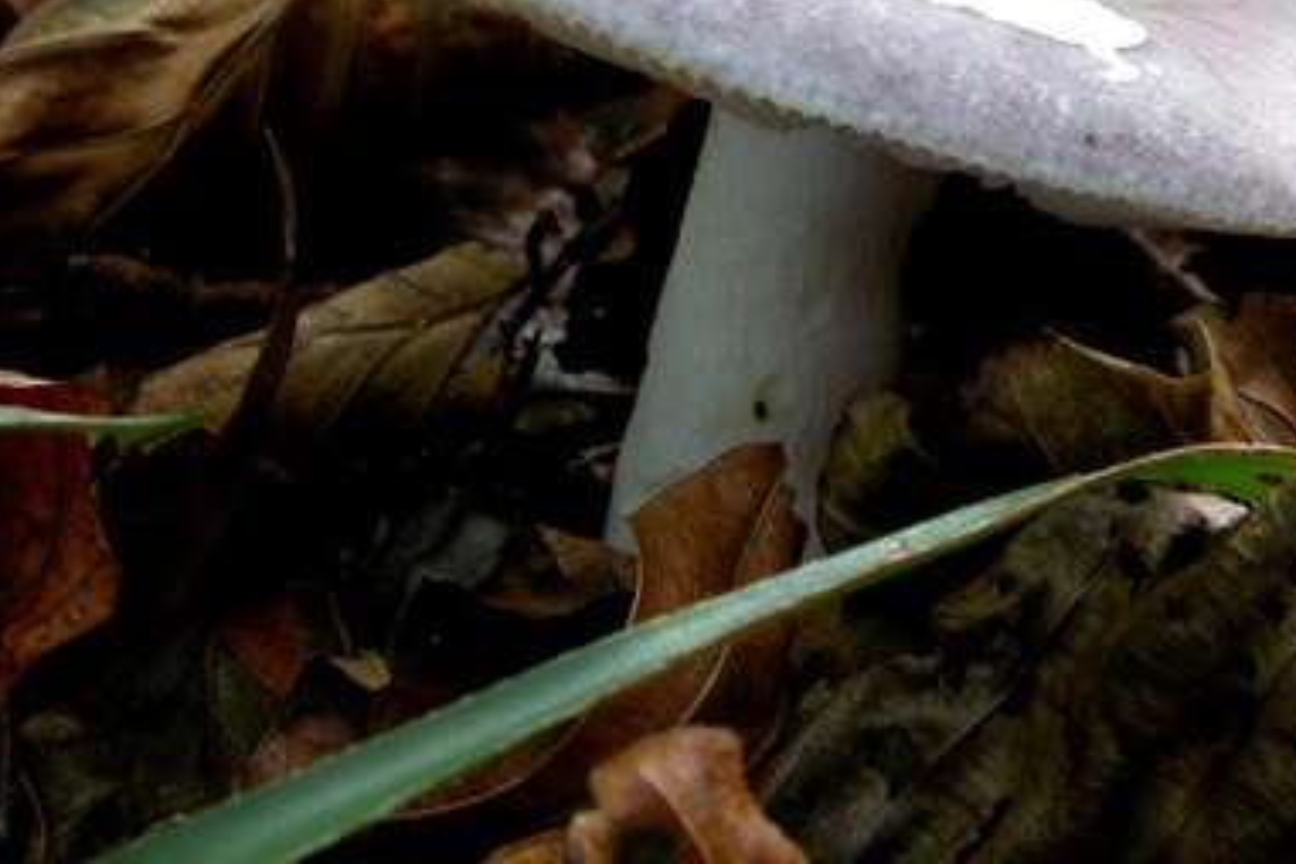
Depth-wise, which is further back, the spot at pixel (1267, 192) or the decaying leaf at (127, 79)?
A. the decaying leaf at (127, 79) B. the spot at pixel (1267, 192)
A
quick q: the white mushroom stem at (770, 307) under 20 in from the cam?
A. No B. Yes
B
How far does the camera sit from the spot at pixel (1, 287)?
A. 20.5 in B. 3.6 in C. 11.5 in D. 6.5 in
C
How much distance separates the camera from the spot at pixel (528, 423)?
A. 11.5 in B. 21.3 in
A
